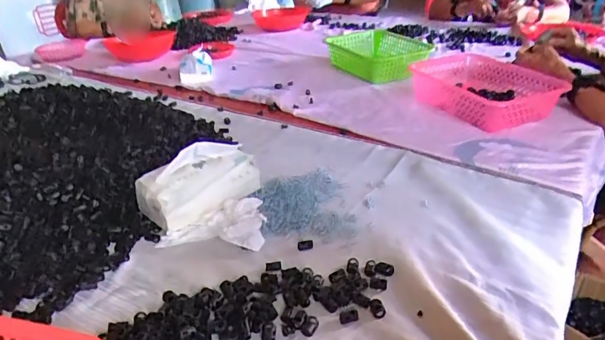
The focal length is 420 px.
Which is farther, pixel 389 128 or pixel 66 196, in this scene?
pixel 389 128

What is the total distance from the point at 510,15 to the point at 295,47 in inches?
36.76

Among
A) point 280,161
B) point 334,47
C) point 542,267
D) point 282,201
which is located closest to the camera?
point 542,267

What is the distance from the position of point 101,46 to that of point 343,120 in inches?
33.95

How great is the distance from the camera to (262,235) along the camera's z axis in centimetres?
56.1

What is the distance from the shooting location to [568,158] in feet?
2.49

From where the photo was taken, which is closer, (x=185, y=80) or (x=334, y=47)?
(x=185, y=80)

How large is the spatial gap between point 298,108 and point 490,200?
1.579 ft

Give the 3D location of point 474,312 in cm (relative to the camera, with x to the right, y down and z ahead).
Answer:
(18.5, 15.3, 45.4)

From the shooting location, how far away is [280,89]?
1059mm

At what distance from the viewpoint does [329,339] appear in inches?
16.89

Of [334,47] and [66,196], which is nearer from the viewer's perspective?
[66,196]

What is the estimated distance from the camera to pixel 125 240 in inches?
22.05

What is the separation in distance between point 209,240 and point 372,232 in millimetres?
219

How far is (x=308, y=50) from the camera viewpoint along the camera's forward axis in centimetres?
129.5

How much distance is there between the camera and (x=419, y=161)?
0.74 meters

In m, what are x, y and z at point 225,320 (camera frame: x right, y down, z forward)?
(-0.079, 0.156, 0.437)

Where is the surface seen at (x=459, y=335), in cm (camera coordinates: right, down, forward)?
(15.8, 16.7, 42.7)

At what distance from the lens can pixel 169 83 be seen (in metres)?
1.11

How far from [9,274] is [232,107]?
60.5 cm

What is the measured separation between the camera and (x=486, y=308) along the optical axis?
0.46 meters

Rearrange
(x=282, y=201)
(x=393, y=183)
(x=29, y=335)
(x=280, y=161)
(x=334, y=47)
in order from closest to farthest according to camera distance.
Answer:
(x=29, y=335) < (x=282, y=201) < (x=393, y=183) < (x=280, y=161) < (x=334, y=47)

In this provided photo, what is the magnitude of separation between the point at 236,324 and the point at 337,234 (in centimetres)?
19.6
